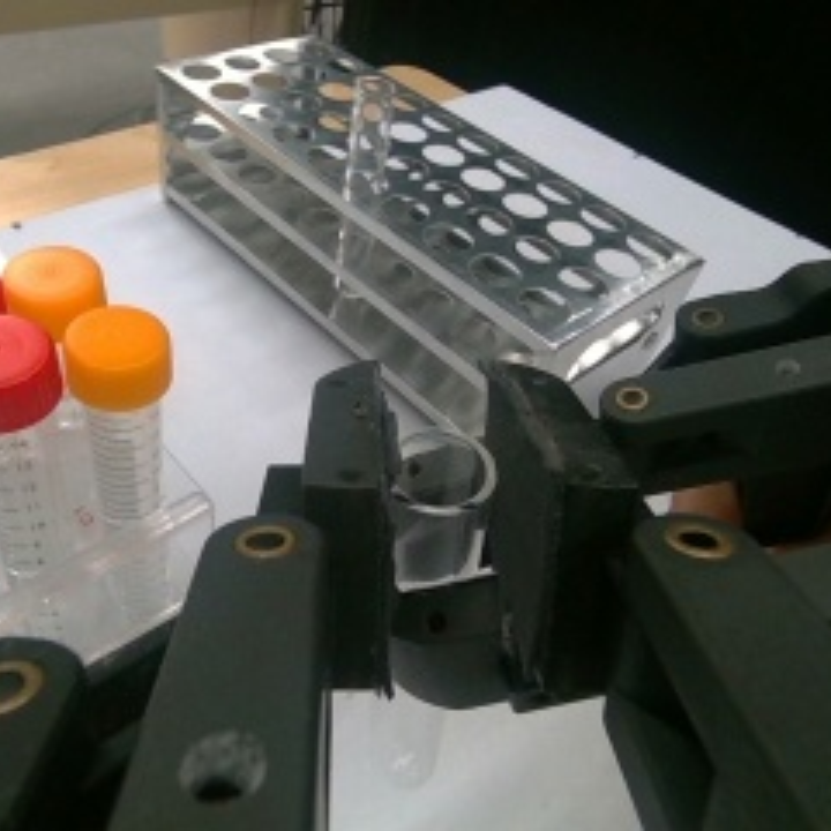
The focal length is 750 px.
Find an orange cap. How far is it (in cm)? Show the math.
Position in the image: (119, 344)
Edges: (67, 358), (171, 358)
Apparent size = 171 − 67 = 104 px
True size ≈ 1.9 cm
Distance = focal length × true size ÷ apparent size = 750 × 1.9 ÷ 104 = 13.7 cm
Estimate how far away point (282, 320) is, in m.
0.35
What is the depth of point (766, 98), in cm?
99.7
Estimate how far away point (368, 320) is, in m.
0.32
